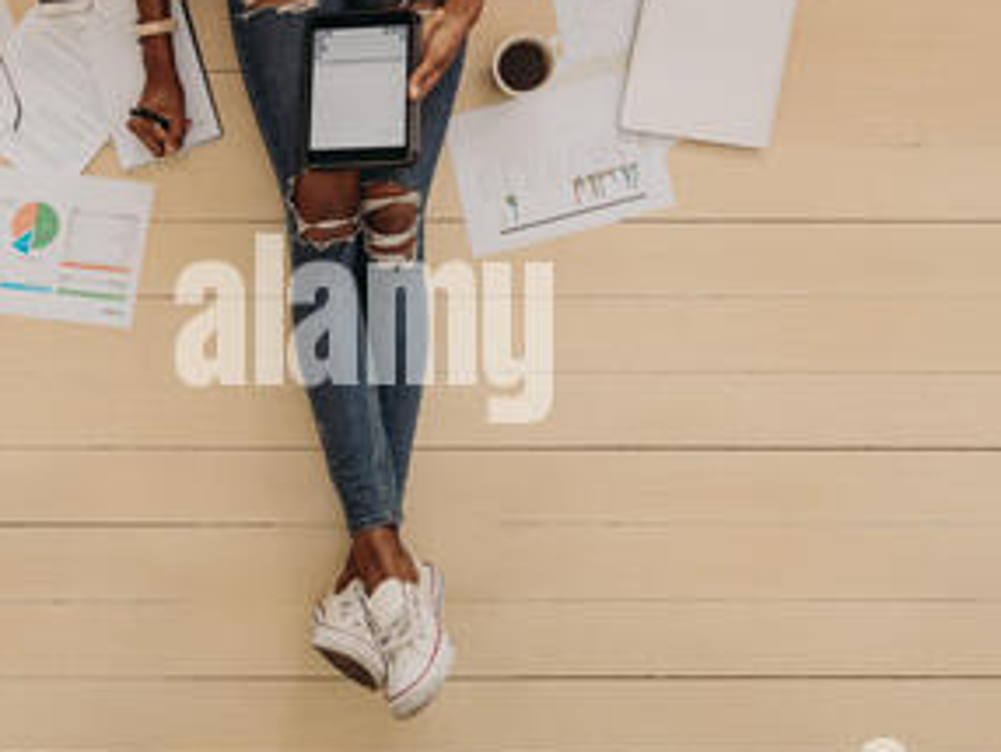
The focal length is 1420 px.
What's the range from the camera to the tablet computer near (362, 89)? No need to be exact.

About 178 centimetres.

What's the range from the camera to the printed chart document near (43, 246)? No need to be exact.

About 206 centimetres.

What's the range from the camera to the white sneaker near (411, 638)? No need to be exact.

About 191 centimetres.

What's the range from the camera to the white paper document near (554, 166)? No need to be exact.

About 206 centimetres.

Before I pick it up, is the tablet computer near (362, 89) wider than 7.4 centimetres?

Yes.

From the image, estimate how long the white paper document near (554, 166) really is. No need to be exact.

About 30 centimetres.

